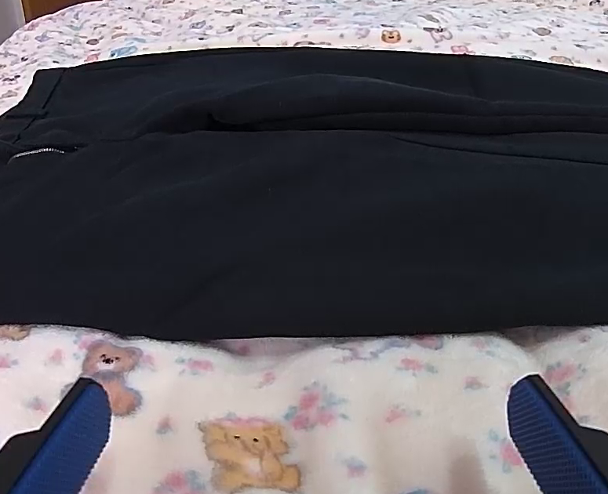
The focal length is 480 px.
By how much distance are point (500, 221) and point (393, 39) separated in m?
0.405

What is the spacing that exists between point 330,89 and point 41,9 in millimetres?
3278

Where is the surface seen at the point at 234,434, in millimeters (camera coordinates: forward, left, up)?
(141, 22, -58)

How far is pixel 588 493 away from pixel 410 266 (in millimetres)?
138

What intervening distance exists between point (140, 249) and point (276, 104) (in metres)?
0.162

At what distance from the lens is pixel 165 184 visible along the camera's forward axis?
0.270m

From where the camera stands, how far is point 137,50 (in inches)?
25.15

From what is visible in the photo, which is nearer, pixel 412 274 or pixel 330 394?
pixel 330 394

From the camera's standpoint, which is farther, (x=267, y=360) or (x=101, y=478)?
(x=267, y=360)

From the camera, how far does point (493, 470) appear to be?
4.83 inches

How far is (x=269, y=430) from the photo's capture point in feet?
0.466

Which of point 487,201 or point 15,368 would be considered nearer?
point 15,368

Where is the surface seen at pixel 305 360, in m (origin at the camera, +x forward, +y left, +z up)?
(0.168, -0.001, -0.040)

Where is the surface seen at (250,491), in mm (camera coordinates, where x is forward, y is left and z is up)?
(124, 15, -69)

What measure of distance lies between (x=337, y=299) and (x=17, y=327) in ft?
0.467

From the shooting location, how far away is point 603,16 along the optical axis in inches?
30.73

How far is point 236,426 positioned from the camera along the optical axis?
0.144 m

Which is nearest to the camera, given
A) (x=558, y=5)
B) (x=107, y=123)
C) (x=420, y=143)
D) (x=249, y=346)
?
(x=249, y=346)

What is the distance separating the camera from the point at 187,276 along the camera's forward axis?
201 millimetres

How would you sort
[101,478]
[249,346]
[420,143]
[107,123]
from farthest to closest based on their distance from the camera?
[107,123], [420,143], [249,346], [101,478]

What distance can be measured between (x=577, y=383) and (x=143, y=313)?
16.7 cm

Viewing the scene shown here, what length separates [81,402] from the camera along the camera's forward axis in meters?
0.097

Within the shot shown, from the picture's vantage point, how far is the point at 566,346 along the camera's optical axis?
0.165 metres
